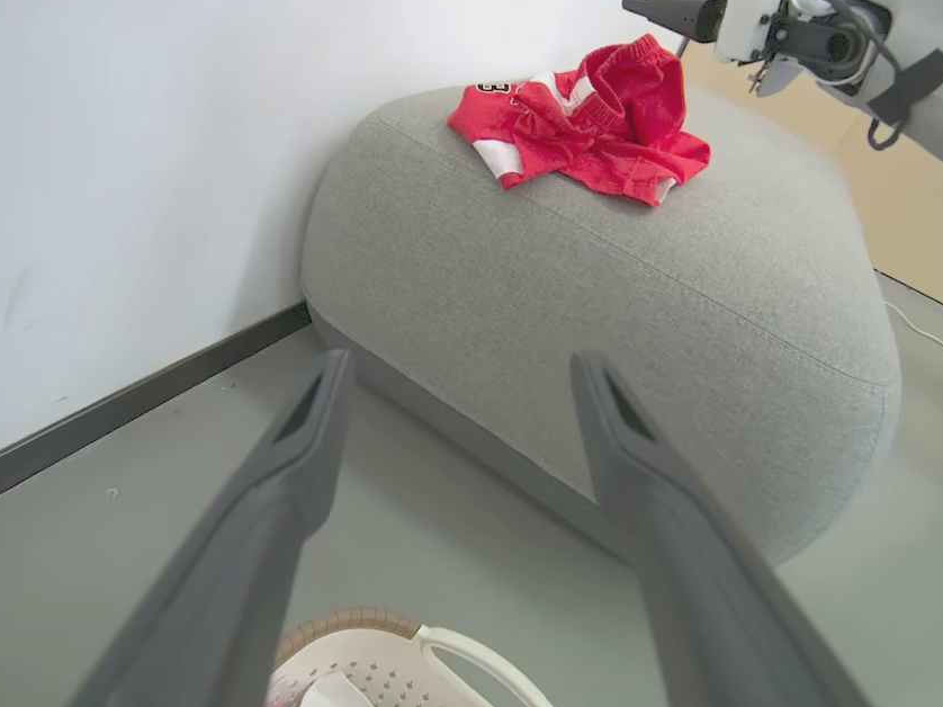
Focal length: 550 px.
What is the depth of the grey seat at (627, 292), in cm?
47.2
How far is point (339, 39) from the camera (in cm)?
52.6
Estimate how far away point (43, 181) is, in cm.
36.9
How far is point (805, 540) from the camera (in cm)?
45.4
